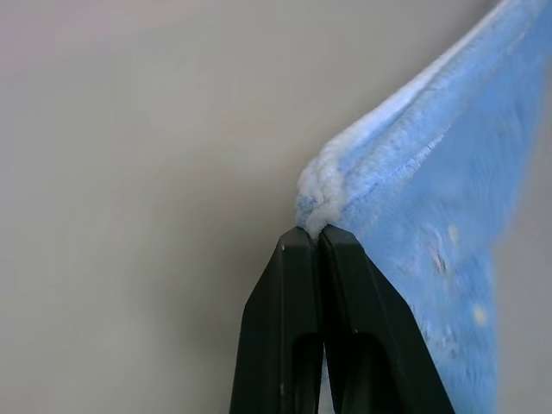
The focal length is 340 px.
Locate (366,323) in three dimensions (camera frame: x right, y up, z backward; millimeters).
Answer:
(16, -20, -60)

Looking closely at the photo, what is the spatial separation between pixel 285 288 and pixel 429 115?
0.284ft

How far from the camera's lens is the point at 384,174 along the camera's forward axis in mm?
106

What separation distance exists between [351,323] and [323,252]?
2.2cm

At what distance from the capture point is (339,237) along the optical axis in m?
0.08

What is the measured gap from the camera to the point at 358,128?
10.4 cm

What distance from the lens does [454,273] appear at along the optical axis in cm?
12.4

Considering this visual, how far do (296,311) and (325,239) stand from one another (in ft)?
0.08

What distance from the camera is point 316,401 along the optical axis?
0.07 m

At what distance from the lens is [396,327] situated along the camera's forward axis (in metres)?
0.06

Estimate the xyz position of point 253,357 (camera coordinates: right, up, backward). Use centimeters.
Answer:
(-0.4, -2.6, -5.8)

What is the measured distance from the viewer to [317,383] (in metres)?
0.07

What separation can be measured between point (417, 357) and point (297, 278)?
0.083 ft

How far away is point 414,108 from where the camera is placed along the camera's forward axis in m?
0.11

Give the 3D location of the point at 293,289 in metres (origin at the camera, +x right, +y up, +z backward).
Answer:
(0.003, -0.016, -0.065)

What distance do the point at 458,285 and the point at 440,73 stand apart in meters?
0.08

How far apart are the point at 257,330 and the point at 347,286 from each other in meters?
0.02

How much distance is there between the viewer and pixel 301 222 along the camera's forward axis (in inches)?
3.43
